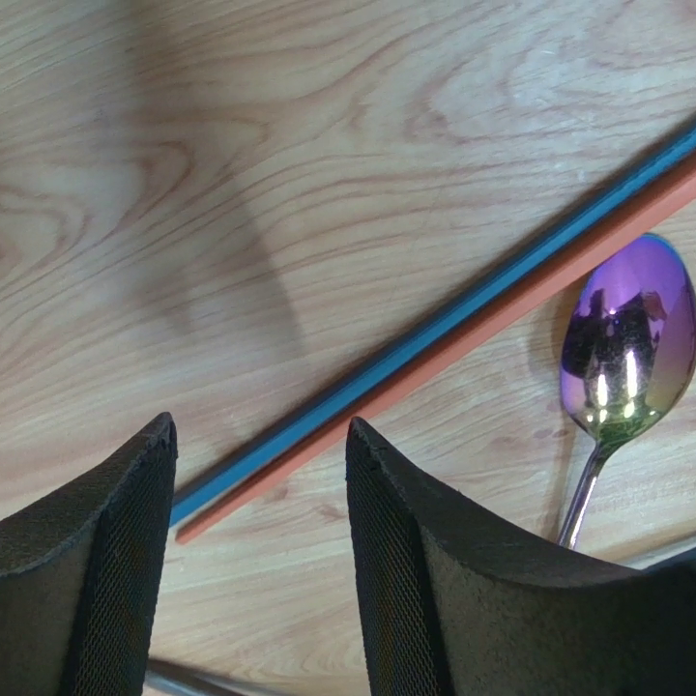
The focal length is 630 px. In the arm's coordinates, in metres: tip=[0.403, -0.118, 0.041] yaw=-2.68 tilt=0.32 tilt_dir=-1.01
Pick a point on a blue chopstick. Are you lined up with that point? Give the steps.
Blue chopstick: pixel (342, 394)
Where the gripper would land: (265, 361)
Error right in the picture ≈ 0.023 m
Error up in the picture ≈ -0.010 m
Picture right, in the arm's axes = (cos(yaw), sin(yaw)) = (cos(-2.68), sin(-2.68)) = (-0.895, -0.445)
Picture up, in the arm's axes = (-sin(yaw), cos(yaw)) = (0.445, -0.895)
Move = error right × picture right + error up × picture up = 0.023 × (-0.895, -0.445) + (-0.010) × (0.445, -0.895) = (-0.025, -0.001) m
New position = tip + move = (0.403, -0.118) + (-0.025, -0.001) = (0.378, -0.119) m
Distance to move = √((-0.025)² + (-0.001)²) = 0.025 m
Lined up (within 0.02 m)? 0.025 ≥ 0.02, so no
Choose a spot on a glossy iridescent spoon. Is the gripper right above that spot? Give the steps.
Glossy iridescent spoon: pixel (634, 327)
Where the gripper would land: (265, 361)
Error right in the picture ≈ 0.093 m
Error up in the picture ≈ 0.019 m
Picture right, in the arm's axes = (cos(yaw), sin(yaw)) = (cos(-2.68), sin(-2.68)) = (-0.895, -0.445)
Picture up, in the arm's axes = (-sin(yaw), cos(yaw)) = (0.445, -0.895)
Move = error right × picture right + error up × picture up = 0.093 × (-0.895, -0.445) + 0.019 × (0.445, -0.895) = (-0.075, -0.058) m
New position = tip + move = (0.403, -0.118) + (-0.075, -0.058) = (0.328, -0.176) m
Distance to move = √((-0.075)² + (-0.058)²) = 0.095 m
Lined up (within 0.02 m)? 0.095 ≥ 0.02, so no
